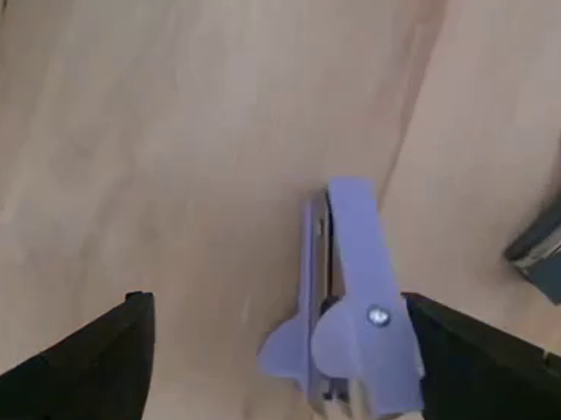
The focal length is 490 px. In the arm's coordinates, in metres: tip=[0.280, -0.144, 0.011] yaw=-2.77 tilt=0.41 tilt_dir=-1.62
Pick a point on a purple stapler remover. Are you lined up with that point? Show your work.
Purple stapler remover: at (344, 348)
Spot straight below the gripper: (261, 308)
Gap right in the picture ≈ 0.007 m
Gap up in the picture ≈ -0.004 m
Picture right, in the arm's axes = (cos(yaw), sin(yaw)) = (cos(-2.77), sin(-2.77)) = (-0.932, -0.363)
Picture up, in the arm's axes = (-sin(yaw), cos(yaw)) = (0.363, -0.932)
Move = gap right * picture right + gap up * picture up = 0.007 * (-0.932, -0.363) + (-0.004) * (0.363, -0.932) = (-0.008, 0.001) m
Goal = tip + move = (0.280, -0.144) + (-0.008, 0.001) = (0.272, -0.143) m
Distance to move = sqrt((-0.008)^2 + 0.001^2) = 0.008 m
Lined up (within 0.02 m)? 0.008 < 0.02, so yes
